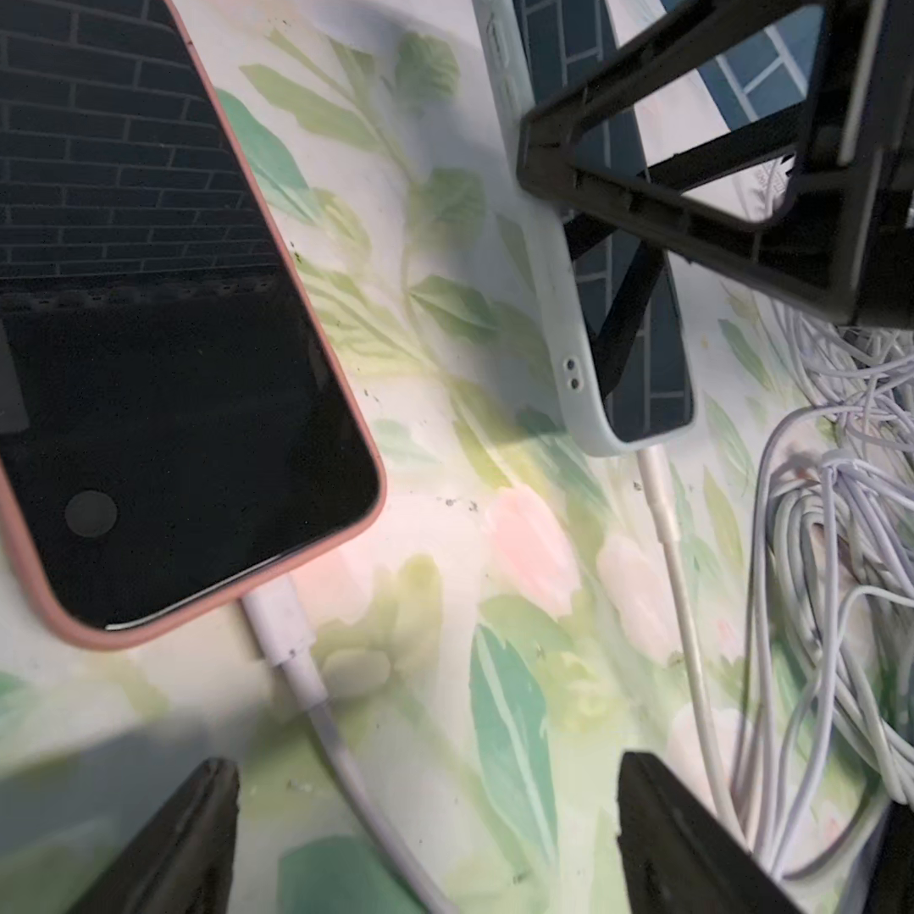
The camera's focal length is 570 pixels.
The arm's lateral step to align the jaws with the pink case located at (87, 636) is 6 cm to the left.
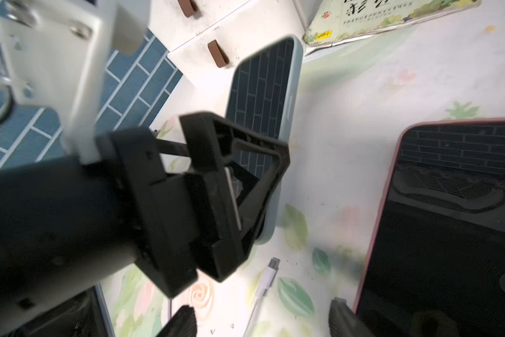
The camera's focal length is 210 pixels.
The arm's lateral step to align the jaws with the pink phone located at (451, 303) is 10 cm to the right.
